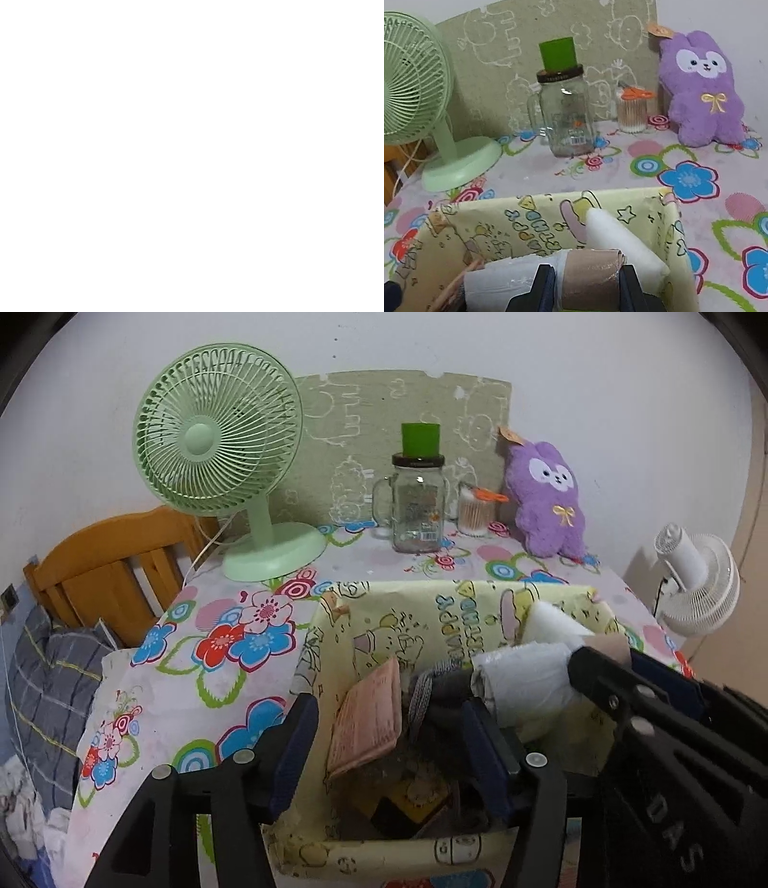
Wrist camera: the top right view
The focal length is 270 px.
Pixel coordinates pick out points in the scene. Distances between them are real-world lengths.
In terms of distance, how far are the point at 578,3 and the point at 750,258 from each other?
0.481 metres

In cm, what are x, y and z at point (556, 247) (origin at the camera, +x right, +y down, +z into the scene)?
(-1.6, 7.4, 21.1)

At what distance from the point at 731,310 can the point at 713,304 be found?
0.018 m

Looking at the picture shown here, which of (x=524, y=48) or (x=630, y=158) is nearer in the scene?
(x=630, y=158)

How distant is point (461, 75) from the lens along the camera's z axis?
1.723 ft

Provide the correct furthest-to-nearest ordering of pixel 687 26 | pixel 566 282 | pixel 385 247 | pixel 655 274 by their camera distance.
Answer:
pixel 687 26
pixel 385 247
pixel 655 274
pixel 566 282

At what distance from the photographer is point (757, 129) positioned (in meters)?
0.540

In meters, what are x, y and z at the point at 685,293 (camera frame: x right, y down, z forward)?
(0.054, 0.065, 0.112)

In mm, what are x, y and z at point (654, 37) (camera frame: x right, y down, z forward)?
(145, -232, 473)

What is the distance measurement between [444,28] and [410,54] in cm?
22.7

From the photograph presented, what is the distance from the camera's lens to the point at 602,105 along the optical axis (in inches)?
21.55

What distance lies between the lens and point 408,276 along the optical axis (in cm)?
15.7

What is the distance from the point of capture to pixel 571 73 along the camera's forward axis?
15.21 inches

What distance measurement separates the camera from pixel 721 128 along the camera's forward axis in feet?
1.282

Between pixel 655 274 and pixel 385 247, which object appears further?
pixel 385 247

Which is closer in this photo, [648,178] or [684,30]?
[648,178]

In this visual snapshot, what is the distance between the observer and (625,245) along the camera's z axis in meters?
0.149

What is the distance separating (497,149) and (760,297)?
471mm

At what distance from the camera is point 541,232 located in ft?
0.675

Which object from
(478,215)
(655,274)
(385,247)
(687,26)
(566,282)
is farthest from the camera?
(687,26)

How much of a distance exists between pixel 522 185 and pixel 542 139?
153 mm

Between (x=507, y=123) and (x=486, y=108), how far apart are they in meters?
0.057

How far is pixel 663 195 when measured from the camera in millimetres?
177
